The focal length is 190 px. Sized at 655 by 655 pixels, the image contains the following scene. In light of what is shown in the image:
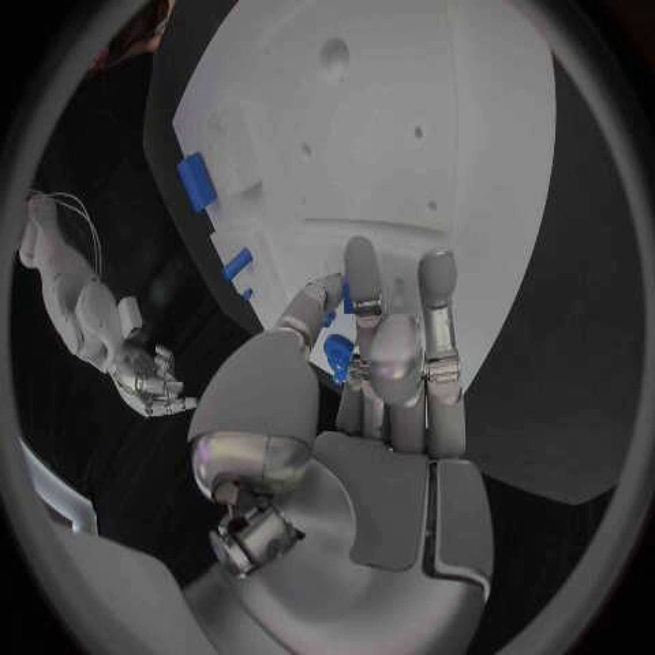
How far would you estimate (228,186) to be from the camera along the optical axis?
138mm

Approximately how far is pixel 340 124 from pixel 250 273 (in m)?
0.193

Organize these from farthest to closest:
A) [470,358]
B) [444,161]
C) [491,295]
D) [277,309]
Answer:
[277,309], [470,358], [491,295], [444,161]

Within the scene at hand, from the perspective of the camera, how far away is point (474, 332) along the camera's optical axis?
0.112 meters

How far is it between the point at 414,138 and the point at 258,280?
0.707 feet

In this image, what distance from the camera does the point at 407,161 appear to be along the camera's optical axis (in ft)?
0.248

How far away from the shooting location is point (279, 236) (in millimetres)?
169

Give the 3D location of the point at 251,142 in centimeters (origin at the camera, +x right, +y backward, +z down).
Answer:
(-6.8, -12.0, -12.7)

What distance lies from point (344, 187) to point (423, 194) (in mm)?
48

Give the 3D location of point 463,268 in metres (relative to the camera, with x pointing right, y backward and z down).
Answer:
(0.081, -0.095, -0.029)

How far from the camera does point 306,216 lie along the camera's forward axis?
132 millimetres

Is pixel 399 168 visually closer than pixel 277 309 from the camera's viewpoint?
Yes

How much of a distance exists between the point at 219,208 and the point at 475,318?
292mm

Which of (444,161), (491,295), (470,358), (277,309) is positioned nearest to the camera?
(444,161)

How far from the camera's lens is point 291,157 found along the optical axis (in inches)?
4.36

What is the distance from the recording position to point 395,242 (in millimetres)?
110

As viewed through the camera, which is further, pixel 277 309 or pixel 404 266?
pixel 277 309

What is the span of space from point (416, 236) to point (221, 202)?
22.6 cm

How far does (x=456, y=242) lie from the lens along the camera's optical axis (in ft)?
0.294

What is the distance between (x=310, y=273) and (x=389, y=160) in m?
0.109

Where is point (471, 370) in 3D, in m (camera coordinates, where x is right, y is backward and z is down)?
(0.120, -0.130, 0.029)

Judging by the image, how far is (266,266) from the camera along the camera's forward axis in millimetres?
207
